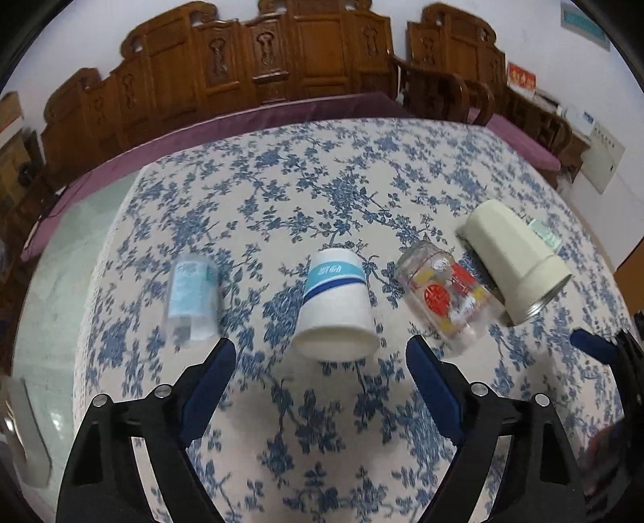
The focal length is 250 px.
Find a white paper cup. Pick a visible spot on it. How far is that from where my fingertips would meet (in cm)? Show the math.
Where the fingertips would meet: pixel (321, 337), depth ≈ 13.1 cm
White paper cup: pixel (334, 329), depth ≈ 17.6 cm
Ahead = object depth - fingertip depth = 17.6 - 13.1 = 4.5 cm
Right of the fingertips ≈ 1.0 cm
Down from the fingertips ≈ 0.6 cm
Straight-line distance = √(ahead² + right² + down²) = √(4.5² + 1.0² + 0.6²) = 4.6 cm
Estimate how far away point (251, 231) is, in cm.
30.8
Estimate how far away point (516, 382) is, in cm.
18.4
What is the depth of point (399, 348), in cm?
22.0
